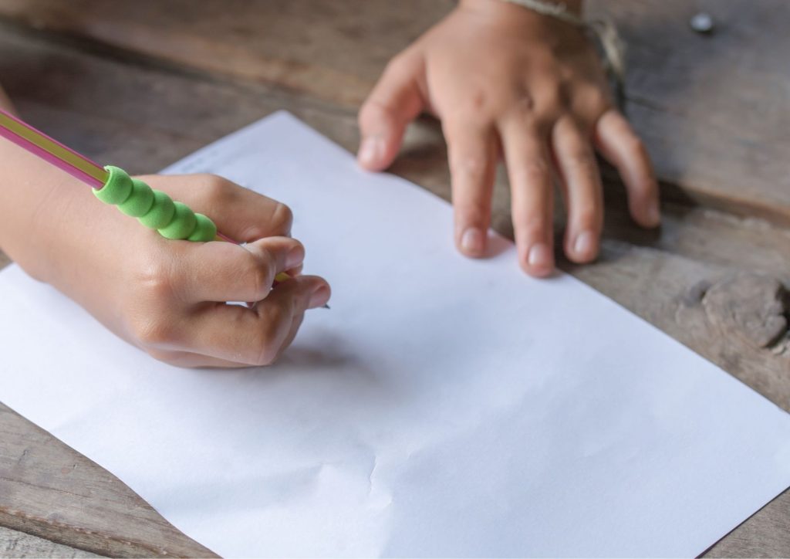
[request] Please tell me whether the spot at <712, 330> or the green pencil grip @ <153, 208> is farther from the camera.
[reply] the spot at <712, 330>
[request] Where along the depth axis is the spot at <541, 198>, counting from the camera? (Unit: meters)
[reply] 0.448 m
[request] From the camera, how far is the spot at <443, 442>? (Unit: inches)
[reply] 15.1 in
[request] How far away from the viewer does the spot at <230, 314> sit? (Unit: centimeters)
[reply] 37.3 cm
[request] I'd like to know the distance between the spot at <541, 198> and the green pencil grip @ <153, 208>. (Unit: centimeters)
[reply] 16.4 cm
